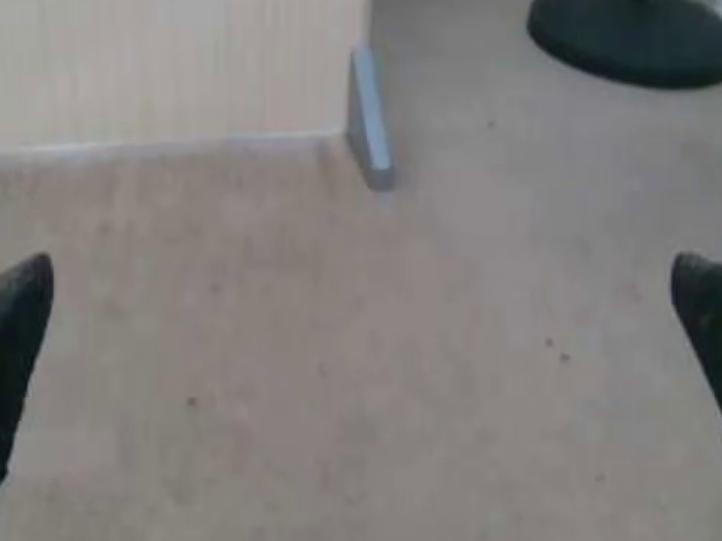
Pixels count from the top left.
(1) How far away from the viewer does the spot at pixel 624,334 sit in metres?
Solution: 0.834 metres
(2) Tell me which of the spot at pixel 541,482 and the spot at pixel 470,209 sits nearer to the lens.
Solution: the spot at pixel 541,482
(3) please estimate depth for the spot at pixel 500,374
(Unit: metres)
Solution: 0.766 metres
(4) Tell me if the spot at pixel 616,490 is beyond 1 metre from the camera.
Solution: no
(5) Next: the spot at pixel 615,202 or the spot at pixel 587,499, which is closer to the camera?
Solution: the spot at pixel 587,499
